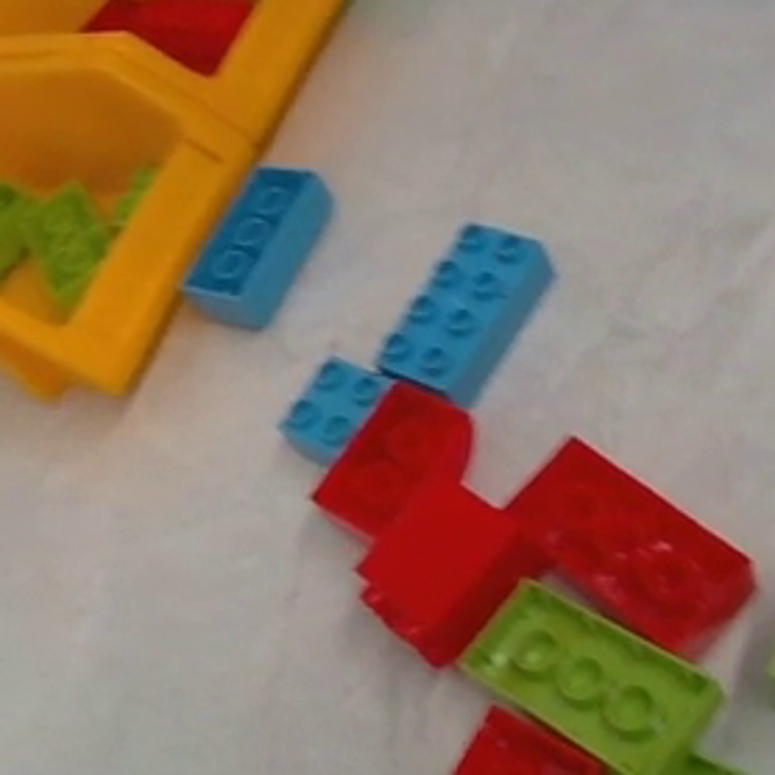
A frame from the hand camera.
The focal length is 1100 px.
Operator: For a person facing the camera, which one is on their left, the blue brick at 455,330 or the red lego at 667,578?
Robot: the red lego
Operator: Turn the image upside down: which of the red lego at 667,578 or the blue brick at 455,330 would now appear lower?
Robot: the blue brick
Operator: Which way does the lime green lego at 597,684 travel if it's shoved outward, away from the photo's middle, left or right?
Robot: right
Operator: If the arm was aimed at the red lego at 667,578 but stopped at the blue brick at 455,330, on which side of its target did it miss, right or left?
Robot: left
